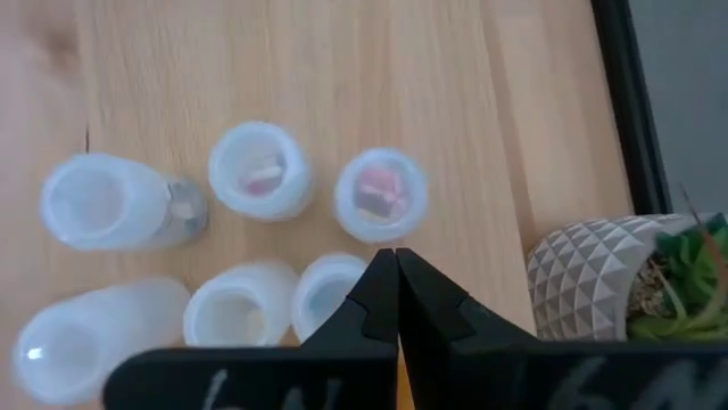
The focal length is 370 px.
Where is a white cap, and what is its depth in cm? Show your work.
Pixel: (262, 181)
Opposite edges: (260, 122), (260, 219)
Size in pixels = 219 − 122 = 97 px
True size ≈ 3.2 cm
Distance from the camera = focal length × true size / size in pixels = 370 × 3.2 / 97 = 12.2 cm
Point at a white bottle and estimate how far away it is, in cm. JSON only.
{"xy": [120, 320], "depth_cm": 12.1}
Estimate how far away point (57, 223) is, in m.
0.116
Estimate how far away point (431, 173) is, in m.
0.181
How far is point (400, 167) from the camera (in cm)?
12.8
